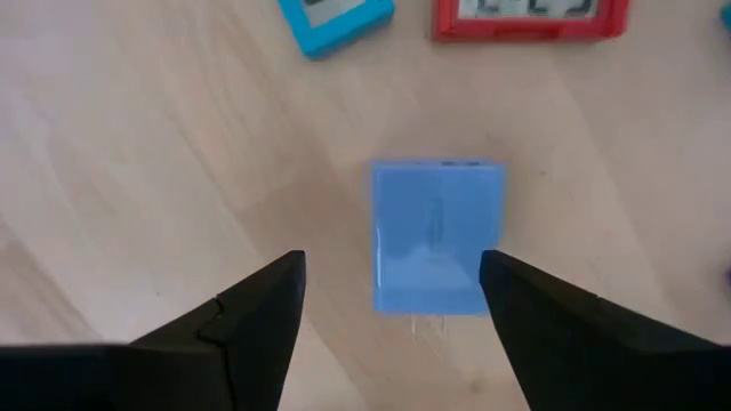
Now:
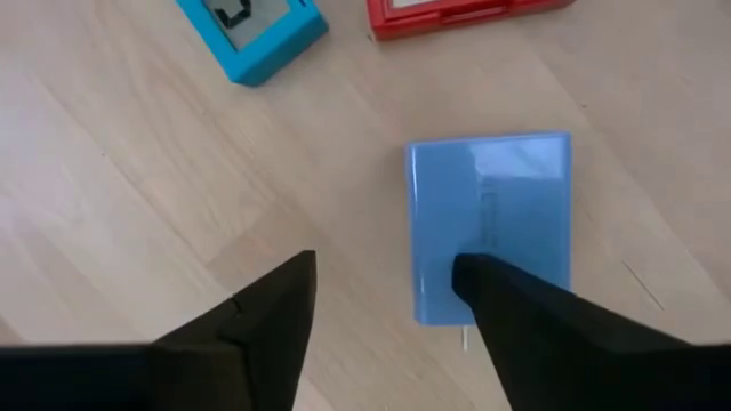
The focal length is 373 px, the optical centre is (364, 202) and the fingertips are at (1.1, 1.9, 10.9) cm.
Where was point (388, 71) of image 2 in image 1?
[436, 68]
